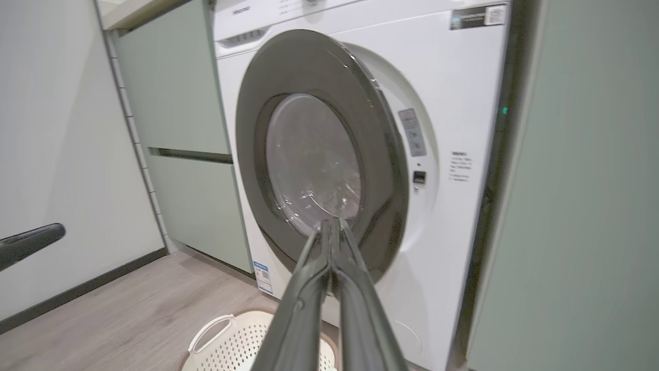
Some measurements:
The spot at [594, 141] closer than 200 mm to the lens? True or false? false
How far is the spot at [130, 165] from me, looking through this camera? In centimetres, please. Maybe 98.0 cm.
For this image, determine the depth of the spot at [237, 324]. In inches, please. The depth is 23.1 in.
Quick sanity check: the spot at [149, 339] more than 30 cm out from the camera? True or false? true
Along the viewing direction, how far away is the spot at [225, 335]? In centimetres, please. Looks like 56.6 cm.
